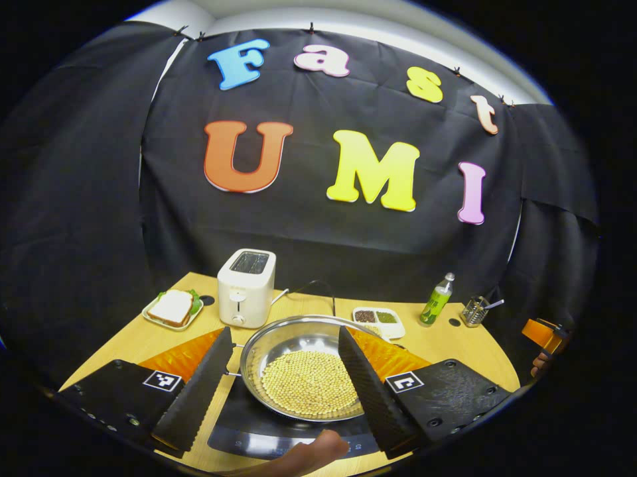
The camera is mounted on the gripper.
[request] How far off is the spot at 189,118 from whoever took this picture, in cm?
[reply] Approximately 55.0 centimetres
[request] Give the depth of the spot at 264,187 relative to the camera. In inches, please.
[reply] Approximately 26.7 inches
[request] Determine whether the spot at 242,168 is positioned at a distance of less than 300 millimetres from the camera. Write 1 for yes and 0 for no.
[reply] 0
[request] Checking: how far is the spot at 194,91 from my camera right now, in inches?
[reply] Approximately 20.2 inches
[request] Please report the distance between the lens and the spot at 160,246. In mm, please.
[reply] Approximately 654 millimetres
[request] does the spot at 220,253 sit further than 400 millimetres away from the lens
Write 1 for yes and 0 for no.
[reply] 1
